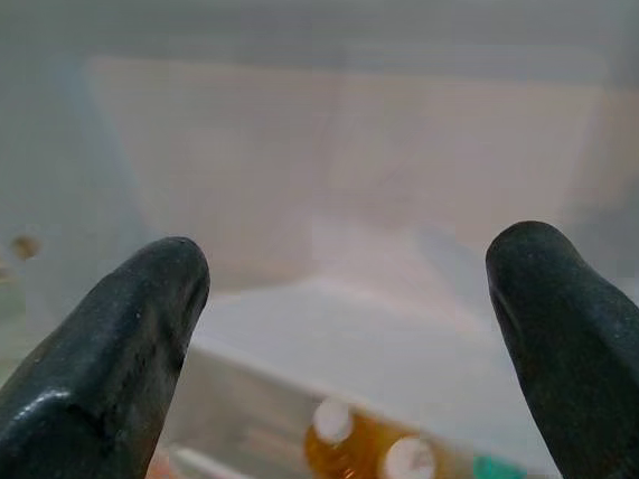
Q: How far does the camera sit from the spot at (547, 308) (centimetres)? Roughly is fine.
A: Approximately 8 centimetres
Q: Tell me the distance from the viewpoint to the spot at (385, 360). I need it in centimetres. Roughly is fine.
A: Approximately 26 centimetres
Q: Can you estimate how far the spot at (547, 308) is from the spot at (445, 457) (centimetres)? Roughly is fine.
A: Approximately 31 centimetres
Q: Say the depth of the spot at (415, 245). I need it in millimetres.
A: Approximately 233 millimetres
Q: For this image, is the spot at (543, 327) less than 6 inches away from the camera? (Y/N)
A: Y
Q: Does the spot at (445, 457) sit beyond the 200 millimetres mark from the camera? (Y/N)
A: Y
